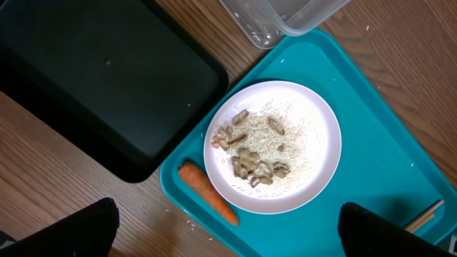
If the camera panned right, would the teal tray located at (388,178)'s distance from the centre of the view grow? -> no
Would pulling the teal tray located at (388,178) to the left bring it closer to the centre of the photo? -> yes
